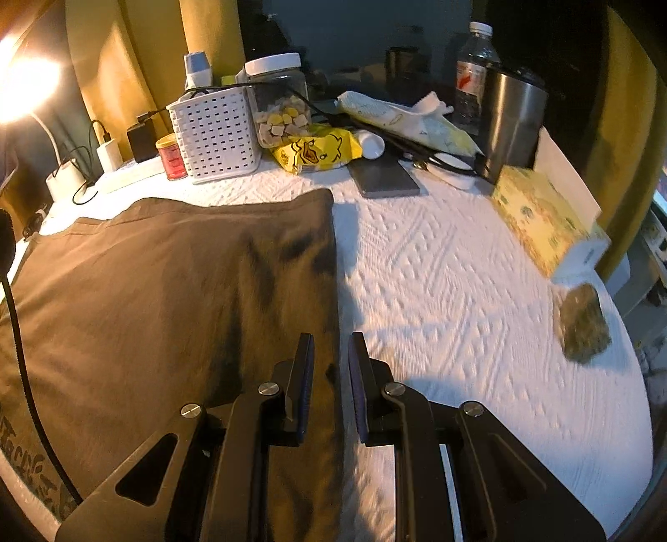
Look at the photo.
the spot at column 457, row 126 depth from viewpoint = 317 mm.
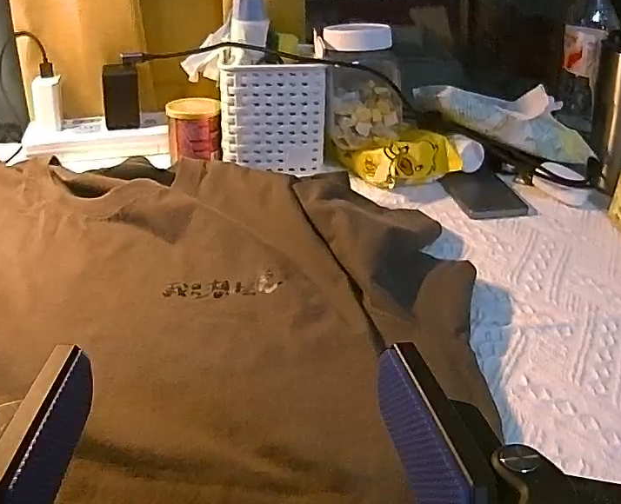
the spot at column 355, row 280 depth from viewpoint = 362 mm.
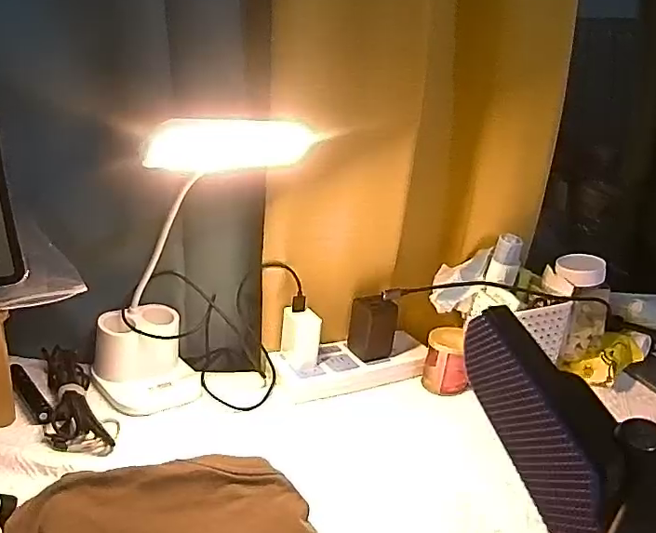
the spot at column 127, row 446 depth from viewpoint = 491 mm.
